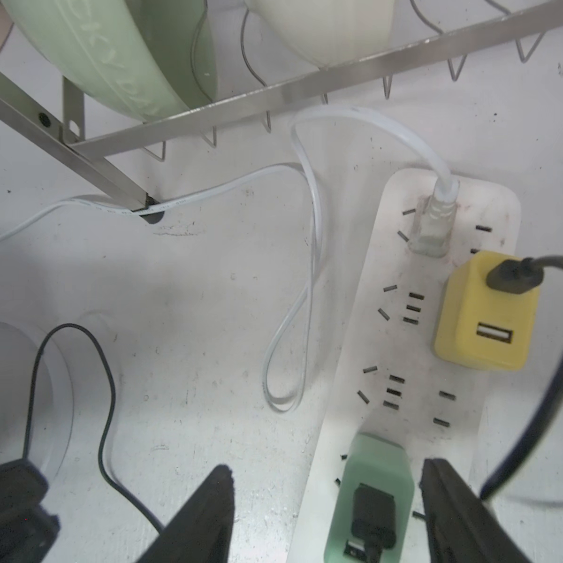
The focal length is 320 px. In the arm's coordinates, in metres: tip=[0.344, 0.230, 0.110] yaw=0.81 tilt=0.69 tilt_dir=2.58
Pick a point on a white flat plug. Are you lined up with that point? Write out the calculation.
White flat plug: pixel (434, 224)
Where the gripper would land if it went straight down: (328, 416)
Gap right in the picture ~ 0.061 m
Gap up in the picture ~ 0.100 m
Picture right, in the arm's axes = (cos(yaw), sin(yaw)) = (cos(0.81), sin(0.81)) = (0.689, 0.724)
Picture up, in the arm's axes = (-sin(yaw), cos(yaw)) = (-0.724, 0.689)
Move = gap right * picture right + gap up * picture up = 0.061 * (0.689, 0.724) + 0.100 * (-0.724, 0.689) = (-0.030, 0.113) m
New position = tip + move = (0.344, 0.230) + (-0.030, 0.113) = (0.314, 0.343) m
Length of the move = sqrt((-0.030)**2 + 0.113**2) = 0.117 m
Lined up (within 0.02 m)? 0.117 >= 0.02, so no
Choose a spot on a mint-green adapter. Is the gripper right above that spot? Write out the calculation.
Mint-green adapter: pixel (373, 468)
Where the gripper would land if it went straight down: (328, 416)
Gap right in the picture ~ 0.022 m
Gap up in the picture ~ -0.013 m
Picture right, in the arm's axes = (cos(yaw), sin(yaw)) = (cos(0.81), sin(0.81)) = (0.689, 0.724)
Picture up, in the arm's axes = (-sin(yaw), cos(yaw)) = (-0.724, 0.689)
Move = gap right * picture right + gap up * picture up = 0.022 * (0.689, 0.724) + (-0.013) * (-0.724, 0.689) = (0.025, 0.007) m
New position = tip + move = (0.344, 0.230) + (0.025, 0.007) = (0.369, 0.237) m
Length of the move = sqrt(0.025**2 + 0.007**2) = 0.026 m
Lined up (within 0.02 m)? 0.026 >= 0.02, so no
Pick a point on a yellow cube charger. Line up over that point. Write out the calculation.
Yellow cube charger: pixel (479, 316)
Where the gripper would land if it went straight down: (328, 416)
Gap right in the picture ~ 0.067 m
Gap up in the picture ~ 0.047 m
Picture right, in the arm's axes = (cos(yaw), sin(yaw)) = (cos(0.81), sin(0.81)) = (0.689, 0.724)
Picture up, in the arm's axes = (-sin(yaw), cos(yaw)) = (-0.724, 0.689)
Move = gap right * picture right + gap up * picture up = 0.067 * (0.689, 0.724) + 0.047 * (-0.724, 0.689) = (0.012, 0.081) m
New position = tip + move = (0.344, 0.230) + (0.012, 0.081) = (0.356, 0.311) m
Length of the move = sqrt(0.012**2 + 0.081**2) = 0.082 m
Already lined up (within 0.02 m)? 0.082 >= 0.02, so no
